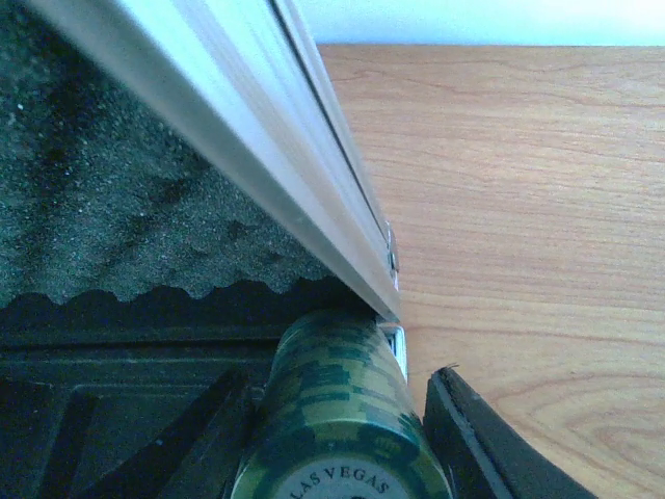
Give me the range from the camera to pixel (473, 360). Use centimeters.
16.4 centimeters.
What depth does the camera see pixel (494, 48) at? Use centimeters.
24.1 centimeters.
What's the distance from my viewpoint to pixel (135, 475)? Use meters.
0.055 meters.
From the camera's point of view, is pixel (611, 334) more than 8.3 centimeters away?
Yep.
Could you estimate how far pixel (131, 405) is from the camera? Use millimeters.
183 millimeters.
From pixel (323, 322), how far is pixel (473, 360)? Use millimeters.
82 millimeters.
